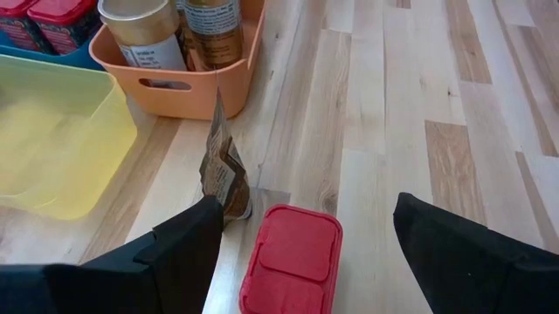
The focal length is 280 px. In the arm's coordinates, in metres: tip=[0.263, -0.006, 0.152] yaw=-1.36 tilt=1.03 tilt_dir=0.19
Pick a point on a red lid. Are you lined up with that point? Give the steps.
Red lid: at (292, 273)
Where the gripper would land, going straight down: (298, 261)
Gap right in the image ≈ -0.003 m
Gap up in the image ≈ -0.006 m
Image right, in the arm's axes = (cos(yaw), sin(yaw)) = (cos(-1.36), sin(-1.36)) = (0.209, -0.978)
Image up, in the arm's axes = (-sin(yaw), cos(yaw)) = (0.978, 0.209)
Move = gap right × image right + gap up × image up = -0.003 × (0.209, -0.978) + (-0.006) × (0.978, 0.209) = (-0.006, 0.002) m
Target = tip + move = (0.263, -0.006) + (-0.006, 0.002) = (0.257, -0.004) m
Distance to move = √((-0.006)² + 0.002²) = 0.006 m
Lined up (within 0.02 m)? 0.006 < 0.02, so yes
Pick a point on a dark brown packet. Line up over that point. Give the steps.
Dark brown packet: at (224, 179)
Where the gripper would land, going straight down: (298, 261)
Gap right in the image ≈ -0.051 m
Gap up in the image ≈ 0.065 m
Image right, in the arm's axes = (cos(yaw), sin(yaw)) = (cos(-1.36), sin(-1.36)) = (0.209, -0.978)
Image up, in the arm's axes = (-sin(yaw), cos(yaw)) = (0.978, 0.209)
Move = gap right × image right + gap up × image up = -0.051 × (0.209, -0.978) + 0.065 × (0.978, 0.209) = (0.053, 0.063) m
Target = tip + move = (0.263, -0.006) + (0.053, 0.063) = (0.316, 0.057) m
Distance to move = √(0.053² + 0.063²) = 0.082 m
Lined up already (within 0.02 m)? 0.082 ≥ 0.02, so no
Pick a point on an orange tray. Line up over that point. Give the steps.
Orange tray: at (189, 104)
Where the gripper would land, going straight down: (298, 261)
Gap right in the image ≈ -0.101 m
Gap up in the image ≈ 0.166 m
Image right, in the arm's axes = (cos(yaw), sin(yaw)) = (cos(-1.36), sin(-1.36)) = (0.209, -0.978)
Image up, in the arm's axes = (-sin(yaw), cos(yaw)) = (0.978, 0.209)
Move = gap right × image right + gap up × image up = -0.101 × (0.209, -0.978) + 0.166 × (0.978, 0.209) = (0.141, 0.133) m
Target = tip + move = (0.263, -0.006) + (0.141, 0.133) = (0.404, 0.127) m
Distance to move = √(0.141² + 0.133²) = 0.194 m
Lined up already (within 0.02 m)? 0.194 ≥ 0.02, so no
